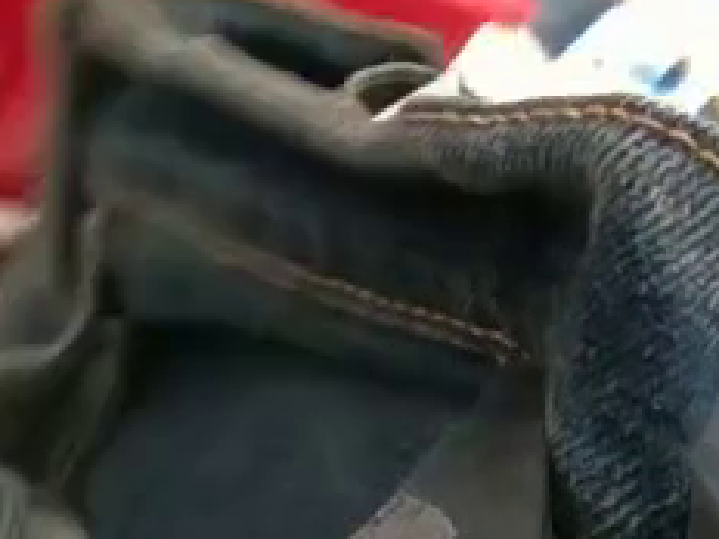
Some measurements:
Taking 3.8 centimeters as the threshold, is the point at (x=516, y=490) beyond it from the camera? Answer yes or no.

Yes.

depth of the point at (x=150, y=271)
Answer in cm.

15.2

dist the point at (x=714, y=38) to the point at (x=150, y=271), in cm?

198.7

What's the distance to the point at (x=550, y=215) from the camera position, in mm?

97

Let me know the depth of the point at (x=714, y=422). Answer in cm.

8.4

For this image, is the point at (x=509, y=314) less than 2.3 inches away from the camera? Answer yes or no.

No.

